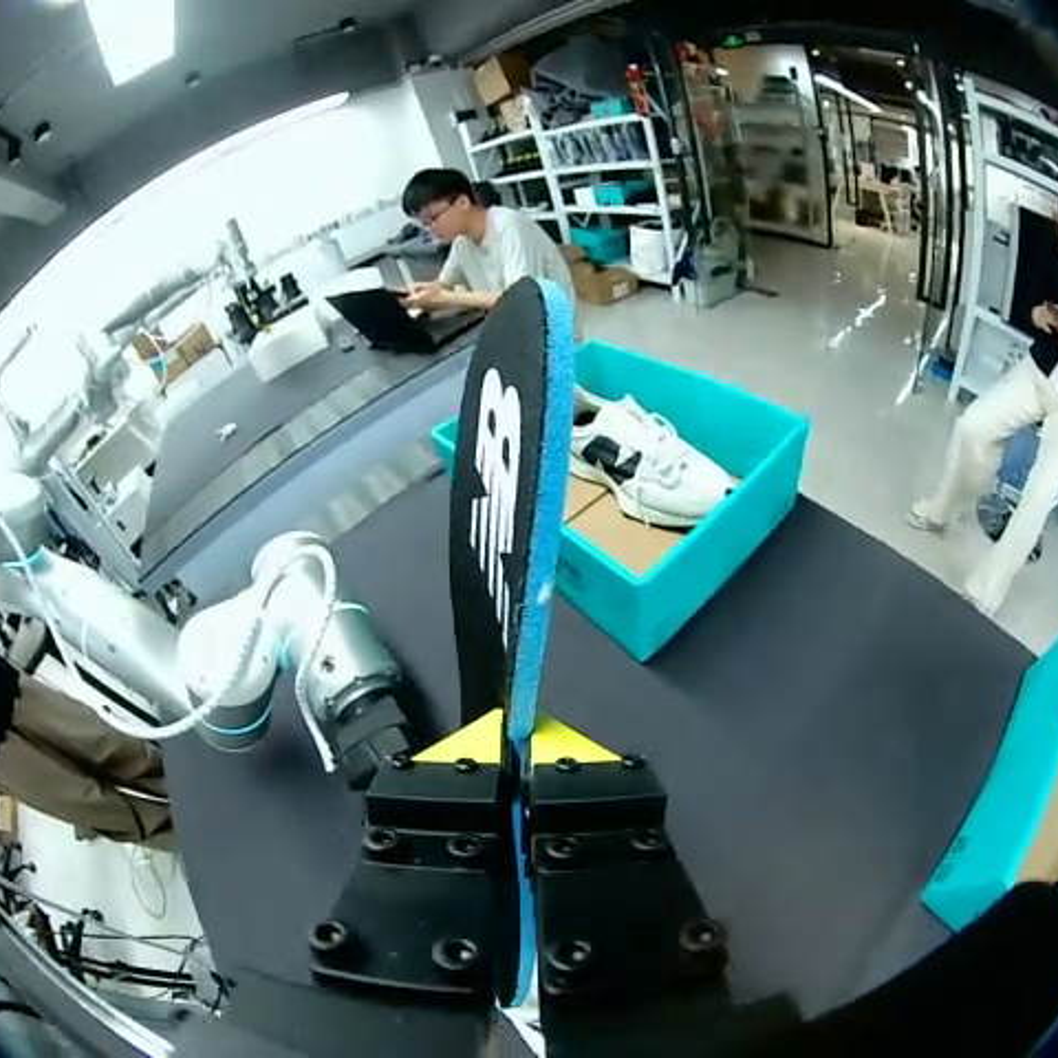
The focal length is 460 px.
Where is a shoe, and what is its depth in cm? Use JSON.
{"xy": [629, 450], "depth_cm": 55.9}
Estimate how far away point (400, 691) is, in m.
0.51
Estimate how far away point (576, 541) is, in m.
0.41
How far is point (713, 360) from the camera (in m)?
2.27
